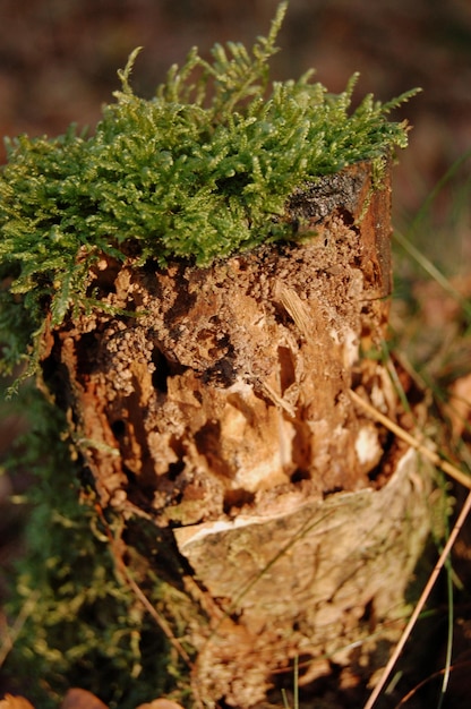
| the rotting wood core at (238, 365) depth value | 27.8 cm |
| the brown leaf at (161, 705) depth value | 29.9 cm |
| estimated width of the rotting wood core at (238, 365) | 9.2 cm |
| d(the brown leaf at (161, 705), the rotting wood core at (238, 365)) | 11.0 cm |
